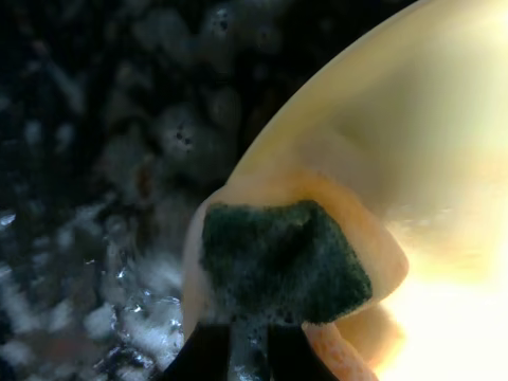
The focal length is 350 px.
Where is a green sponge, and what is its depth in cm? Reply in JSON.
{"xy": [280, 264], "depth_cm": 8.1}
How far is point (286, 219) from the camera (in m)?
0.080
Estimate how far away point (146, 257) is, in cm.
10.4
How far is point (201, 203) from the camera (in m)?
0.098
